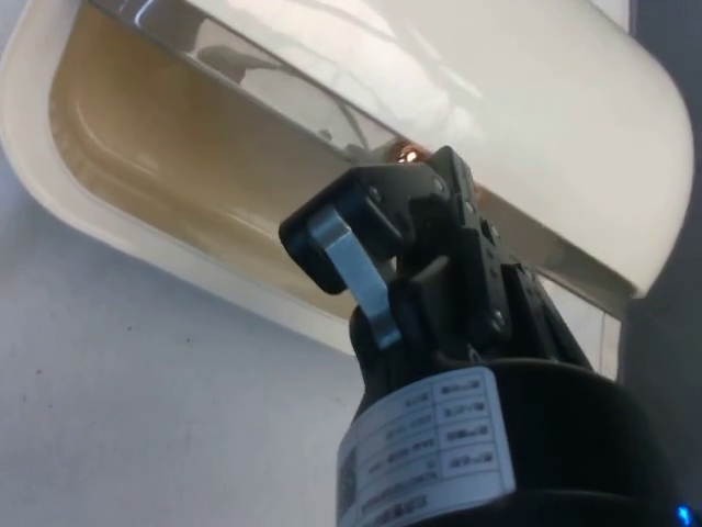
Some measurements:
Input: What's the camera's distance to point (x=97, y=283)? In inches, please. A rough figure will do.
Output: 20
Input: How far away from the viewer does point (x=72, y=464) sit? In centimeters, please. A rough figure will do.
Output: 54
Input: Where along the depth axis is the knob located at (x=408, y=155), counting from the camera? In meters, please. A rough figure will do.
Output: 0.26
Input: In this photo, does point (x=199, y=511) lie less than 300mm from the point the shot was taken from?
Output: no
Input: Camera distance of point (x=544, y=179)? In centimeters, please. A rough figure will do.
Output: 28
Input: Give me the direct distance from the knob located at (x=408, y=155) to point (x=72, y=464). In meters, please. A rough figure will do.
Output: 0.42
